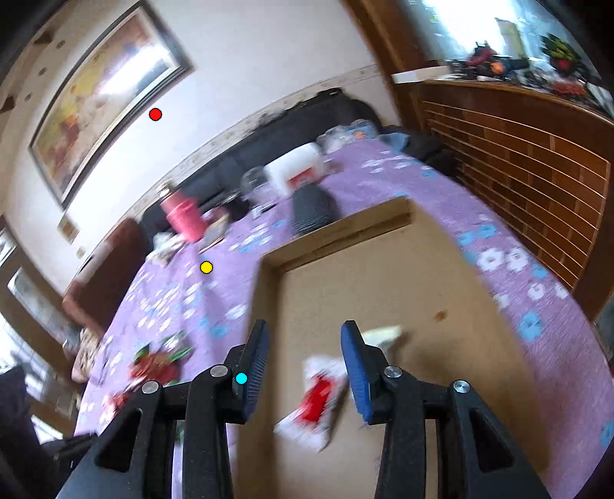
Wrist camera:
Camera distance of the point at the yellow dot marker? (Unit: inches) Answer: 17.6
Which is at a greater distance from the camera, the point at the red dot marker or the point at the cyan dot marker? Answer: point at the red dot marker
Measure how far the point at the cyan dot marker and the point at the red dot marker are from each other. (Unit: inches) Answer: 76.2
